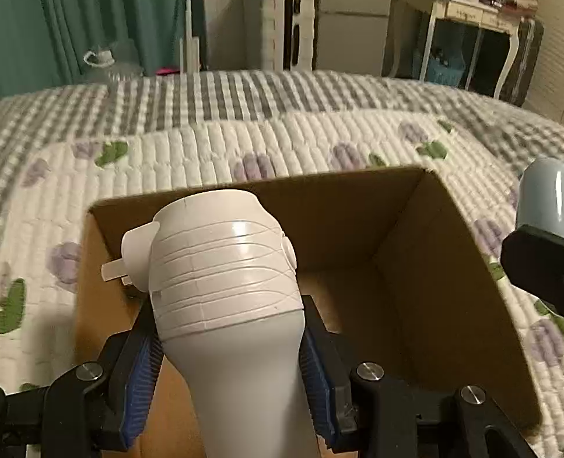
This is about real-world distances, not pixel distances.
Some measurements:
A straight line from the point at x=194, y=149 to the point at x=168, y=198 would be 0.190 metres long.
In the comparison between the point at x=172, y=443 and the point at x=420, y=128, the closer to the camera is the point at x=172, y=443.
The point at x=168, y=198 has a depth from the camera of 0.192 metres.
Weighing the point at x=393, y=282 against the point at x=194, y=149 for camera distance, the nearer is the point at x=393, y=282.
The point at x=287, y=424 is at a depth of 0.089 metres.
The distance from the camera to the point at x=266, y=453 is 0.086 metres.
